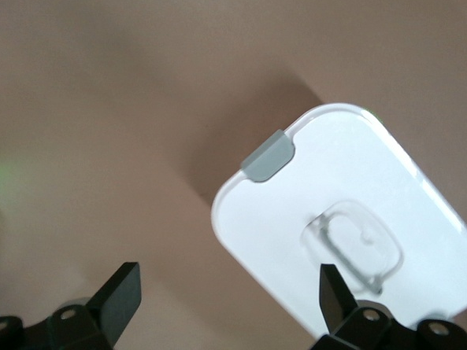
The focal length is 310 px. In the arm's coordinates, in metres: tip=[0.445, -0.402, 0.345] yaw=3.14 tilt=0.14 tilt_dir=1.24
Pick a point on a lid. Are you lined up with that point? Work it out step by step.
Lid: at (331, 192)
Where the gripper would land: (247, 181)
Gap right in the image ≈ 0.097 m
Gap up in the image ≈ -0.015 m
Image right, in the arm's axes = (cos(yaw), sin(yaw)) = (cos(3.14), sin(3.14)) = (-1.000, 0.002)
Image up, in the arm's axes = (-sin(yaw), cos(yaw)) = (-0.002, -1.000)
Move = gap right · image right + gap up · image up = 0.097 · (-1.000, 0.002) + (-0.015) · (-0.002, -1.000) = (-0.097, 0.015) m
New position = tip + move = (0.445, -0.402) + (-0.097, 0.015) = (0.348, -0.387) m
Length of the move = √((-0.097)² + 0.015²) = 0.098 m
Lined up (within 0.02 m)? 0.098 ≥ 0.02, so no
